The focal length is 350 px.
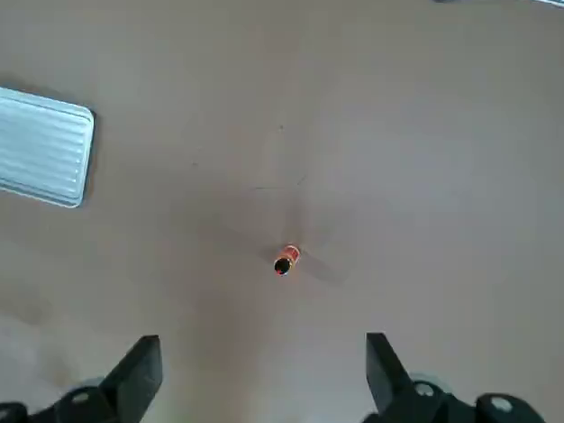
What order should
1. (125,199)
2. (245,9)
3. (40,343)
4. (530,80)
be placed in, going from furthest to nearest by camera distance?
(40,343) → (125,199) → (245,9) → (530,80)

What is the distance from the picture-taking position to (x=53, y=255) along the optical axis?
724 millimetres

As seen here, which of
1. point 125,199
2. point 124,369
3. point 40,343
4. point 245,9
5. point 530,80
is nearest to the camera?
point 124,369

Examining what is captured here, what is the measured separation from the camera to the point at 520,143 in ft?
1.798

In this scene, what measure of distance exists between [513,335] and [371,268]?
257 mm

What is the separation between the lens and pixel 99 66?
26.37 inches

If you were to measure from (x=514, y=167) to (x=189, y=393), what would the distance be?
72.3 centimetres

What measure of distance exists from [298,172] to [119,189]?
0.355m

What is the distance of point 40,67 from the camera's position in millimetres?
694

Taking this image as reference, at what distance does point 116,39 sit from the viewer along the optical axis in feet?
2.162

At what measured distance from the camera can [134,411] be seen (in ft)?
0.386

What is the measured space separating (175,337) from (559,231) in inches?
27.71

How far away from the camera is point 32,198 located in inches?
28.44

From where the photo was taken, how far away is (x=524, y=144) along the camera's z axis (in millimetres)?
547

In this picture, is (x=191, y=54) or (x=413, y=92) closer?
(x=413, y=92)

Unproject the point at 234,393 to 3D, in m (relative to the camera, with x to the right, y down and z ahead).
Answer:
(-0.092, 0.356, 0.677)

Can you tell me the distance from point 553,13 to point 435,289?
0.462 m

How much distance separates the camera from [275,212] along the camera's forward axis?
632mm

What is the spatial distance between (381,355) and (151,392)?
3.37 inches

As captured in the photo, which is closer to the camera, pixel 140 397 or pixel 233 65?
pixel 140 397

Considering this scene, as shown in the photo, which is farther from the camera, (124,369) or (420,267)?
(420,267)

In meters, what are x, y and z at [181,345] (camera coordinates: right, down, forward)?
(-0.199, 0.266, 0.688)

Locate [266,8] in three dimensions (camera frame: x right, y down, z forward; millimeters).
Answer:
(-27, -353, 605)
